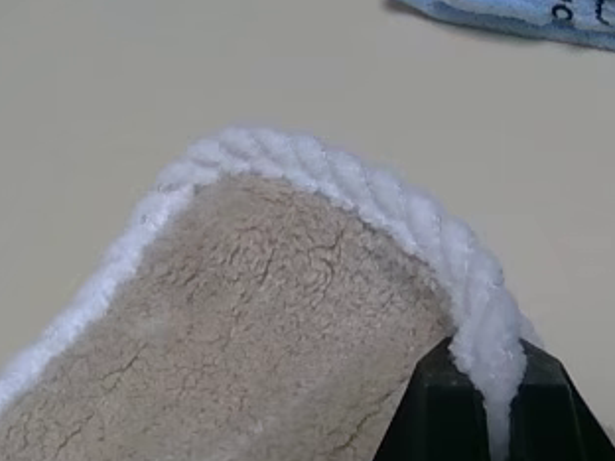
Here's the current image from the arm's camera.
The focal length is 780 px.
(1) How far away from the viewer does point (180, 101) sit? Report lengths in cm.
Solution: 32.9 cm
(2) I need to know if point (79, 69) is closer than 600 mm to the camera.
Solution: yes
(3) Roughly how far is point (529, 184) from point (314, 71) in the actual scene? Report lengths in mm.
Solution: 109 mm
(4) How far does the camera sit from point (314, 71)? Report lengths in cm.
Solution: 32.1 cm
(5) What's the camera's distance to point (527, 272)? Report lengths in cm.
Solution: 23.0 cm
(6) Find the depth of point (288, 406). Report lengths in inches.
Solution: 6.6 in
